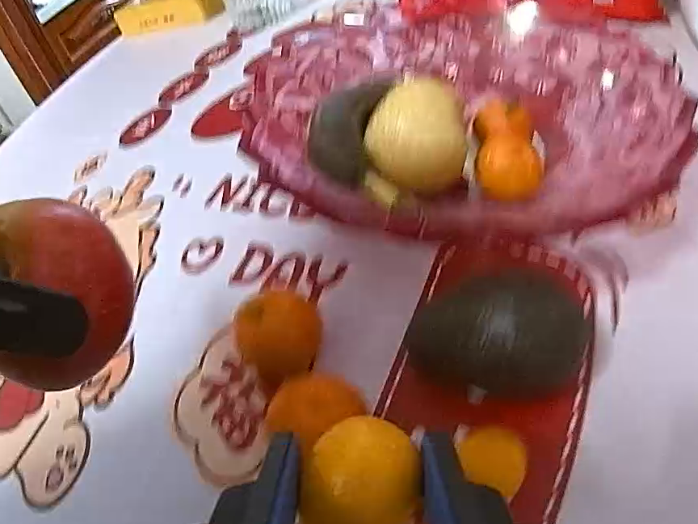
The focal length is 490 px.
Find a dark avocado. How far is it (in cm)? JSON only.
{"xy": [508, 330], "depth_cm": 18.8}
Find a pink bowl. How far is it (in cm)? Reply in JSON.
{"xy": [611, 107], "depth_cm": 27.7}
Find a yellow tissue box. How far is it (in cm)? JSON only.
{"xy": [185, 2], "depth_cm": 54.9}
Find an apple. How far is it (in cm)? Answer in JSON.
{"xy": [45, 242], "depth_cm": 12.5}
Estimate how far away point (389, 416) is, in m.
0.230
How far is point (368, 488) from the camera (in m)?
0.106
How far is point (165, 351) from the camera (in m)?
0.275
